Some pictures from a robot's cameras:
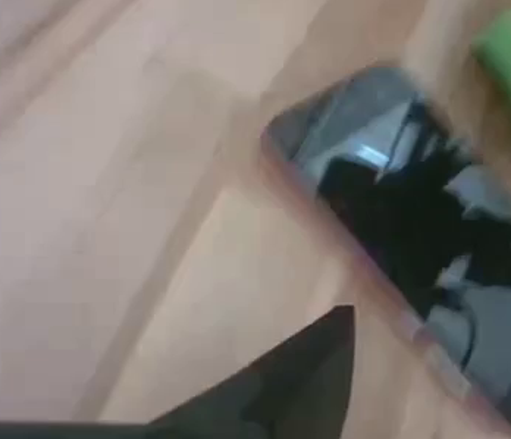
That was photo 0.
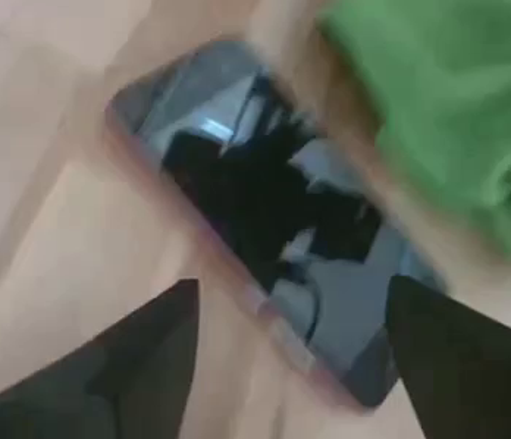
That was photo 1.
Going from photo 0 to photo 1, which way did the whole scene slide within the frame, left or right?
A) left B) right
A) left

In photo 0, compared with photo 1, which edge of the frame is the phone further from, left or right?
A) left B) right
A) left

